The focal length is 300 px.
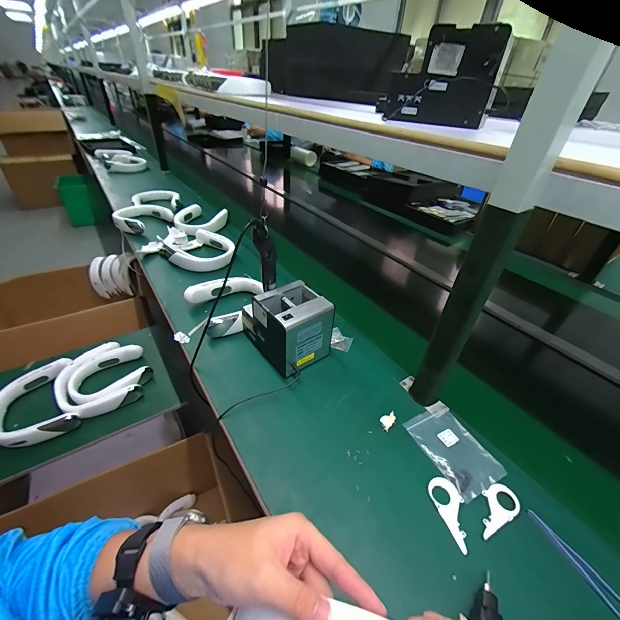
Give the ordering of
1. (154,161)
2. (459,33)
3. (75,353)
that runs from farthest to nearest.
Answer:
(154,161) → (75,353) → (459,33)

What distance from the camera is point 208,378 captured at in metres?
0.639

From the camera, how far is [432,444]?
0.538m

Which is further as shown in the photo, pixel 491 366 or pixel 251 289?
pixel 491 366

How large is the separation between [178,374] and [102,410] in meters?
0.551

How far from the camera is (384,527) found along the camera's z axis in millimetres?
430

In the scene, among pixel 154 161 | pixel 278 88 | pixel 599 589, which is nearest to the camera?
pixel 599 589

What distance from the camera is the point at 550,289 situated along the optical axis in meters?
1.144

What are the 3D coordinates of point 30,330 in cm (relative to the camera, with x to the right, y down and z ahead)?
(-114.1, 8.6, 122.0)

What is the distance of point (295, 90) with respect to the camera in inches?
51.08

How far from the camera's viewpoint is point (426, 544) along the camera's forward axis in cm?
41.5

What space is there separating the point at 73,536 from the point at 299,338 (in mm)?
404

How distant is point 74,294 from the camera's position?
4.980 ft

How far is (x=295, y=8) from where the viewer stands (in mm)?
1923

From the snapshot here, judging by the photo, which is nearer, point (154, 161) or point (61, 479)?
point (61, 479)

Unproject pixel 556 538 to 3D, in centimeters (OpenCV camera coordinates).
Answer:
(35.2, 32.7, 42.8)

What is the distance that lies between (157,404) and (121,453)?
45.6 cm

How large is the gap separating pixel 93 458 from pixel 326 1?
105.85 inches

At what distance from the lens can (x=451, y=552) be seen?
1.356 feet

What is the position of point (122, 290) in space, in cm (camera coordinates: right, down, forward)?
(-100.9, -10.5, 161.0)

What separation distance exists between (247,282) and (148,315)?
936mm

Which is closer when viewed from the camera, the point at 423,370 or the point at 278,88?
the point at 423,370

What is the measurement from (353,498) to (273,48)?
150.0cm
